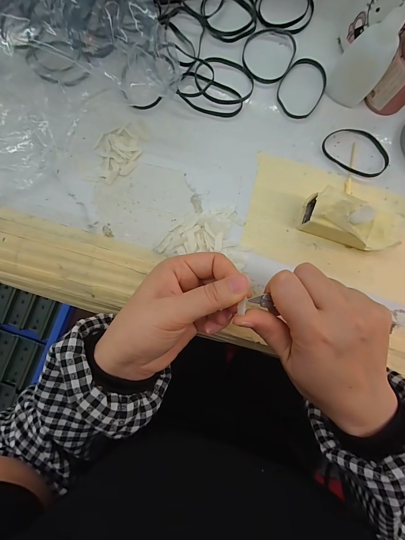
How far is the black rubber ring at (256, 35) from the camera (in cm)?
28.2
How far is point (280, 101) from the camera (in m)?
0.278
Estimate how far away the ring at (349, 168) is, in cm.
27.5
